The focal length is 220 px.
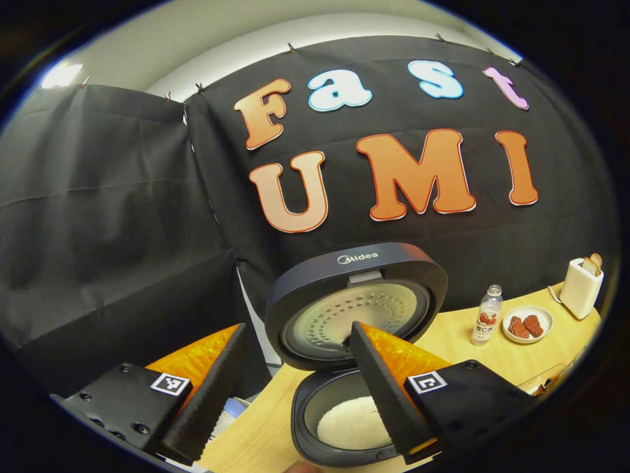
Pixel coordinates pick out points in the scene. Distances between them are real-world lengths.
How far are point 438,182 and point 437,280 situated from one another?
1.685 ft

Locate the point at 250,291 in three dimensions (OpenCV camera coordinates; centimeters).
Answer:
(-33.7, 33.2, 106.4)

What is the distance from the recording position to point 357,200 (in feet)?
2.35

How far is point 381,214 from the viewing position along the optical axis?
68.9cm

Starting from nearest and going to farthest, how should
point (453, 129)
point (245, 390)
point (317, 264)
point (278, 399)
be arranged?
point (317, 264)
point (278, 399)
point (453, 129)
point (245, 390)

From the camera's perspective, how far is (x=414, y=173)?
60.0cm

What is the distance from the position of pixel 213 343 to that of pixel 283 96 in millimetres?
947

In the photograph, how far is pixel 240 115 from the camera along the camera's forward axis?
80.2 cm

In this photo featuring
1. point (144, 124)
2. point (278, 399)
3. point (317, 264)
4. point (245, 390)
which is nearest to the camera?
point (317, 264)

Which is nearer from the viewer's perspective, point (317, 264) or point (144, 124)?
point (317, 264)

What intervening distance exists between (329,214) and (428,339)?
0.59m

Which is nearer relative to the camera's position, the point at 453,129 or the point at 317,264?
the point at 317,264

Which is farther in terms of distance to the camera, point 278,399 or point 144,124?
point 144,124

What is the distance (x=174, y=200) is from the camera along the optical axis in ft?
2.45

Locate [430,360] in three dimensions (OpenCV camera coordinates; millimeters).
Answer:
(63, 73, 84)

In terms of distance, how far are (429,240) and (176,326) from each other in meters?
0.94

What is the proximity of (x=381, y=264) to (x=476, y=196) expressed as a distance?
612 millimetres

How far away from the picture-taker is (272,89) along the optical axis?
0.71 metres

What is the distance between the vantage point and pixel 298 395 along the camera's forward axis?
26.9 cm

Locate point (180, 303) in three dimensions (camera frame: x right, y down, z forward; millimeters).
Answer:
(-490, 283, 643)

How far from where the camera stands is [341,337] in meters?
0.29

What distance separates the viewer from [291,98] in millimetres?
697

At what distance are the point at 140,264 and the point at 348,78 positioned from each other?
1.04m
